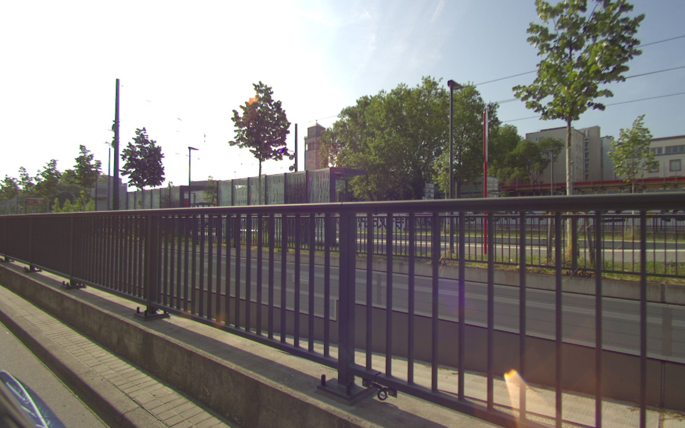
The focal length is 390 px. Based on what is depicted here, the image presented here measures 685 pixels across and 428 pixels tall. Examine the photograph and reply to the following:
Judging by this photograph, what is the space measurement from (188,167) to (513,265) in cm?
1748

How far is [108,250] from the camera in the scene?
4.39m

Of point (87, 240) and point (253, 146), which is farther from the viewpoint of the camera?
point (253, 146)

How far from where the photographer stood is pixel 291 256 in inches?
424

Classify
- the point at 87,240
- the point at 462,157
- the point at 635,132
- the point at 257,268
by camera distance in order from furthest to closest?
1. the point at 462,157
2. the point at 635,132
3. the point at 257,268
4. the point at 87,240

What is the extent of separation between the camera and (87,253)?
16.0 ft

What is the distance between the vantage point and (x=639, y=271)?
6768mm

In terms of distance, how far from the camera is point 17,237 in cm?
773

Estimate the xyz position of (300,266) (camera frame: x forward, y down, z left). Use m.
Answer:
(10.33, 1.35, 1.12)

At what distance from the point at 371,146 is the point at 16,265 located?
3955 centimetres

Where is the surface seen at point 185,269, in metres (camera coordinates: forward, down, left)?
(14.36, 1.97, 5.78)

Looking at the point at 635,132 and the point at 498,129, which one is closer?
the point at 635,132

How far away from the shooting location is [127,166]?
2058 cm

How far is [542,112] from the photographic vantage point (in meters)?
8.32

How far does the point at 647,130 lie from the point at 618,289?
17822 millimetres

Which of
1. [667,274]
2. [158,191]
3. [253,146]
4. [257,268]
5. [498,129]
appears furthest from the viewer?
[498,129]

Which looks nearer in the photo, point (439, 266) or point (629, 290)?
point (629, 290)

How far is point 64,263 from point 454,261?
7735mm

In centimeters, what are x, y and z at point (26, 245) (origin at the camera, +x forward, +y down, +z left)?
(716, 56, 584)

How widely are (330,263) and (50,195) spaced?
3463 cm

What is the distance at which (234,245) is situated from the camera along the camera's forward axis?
1292 centimetres

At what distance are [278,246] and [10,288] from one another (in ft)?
19.6

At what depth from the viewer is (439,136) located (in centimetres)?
4434
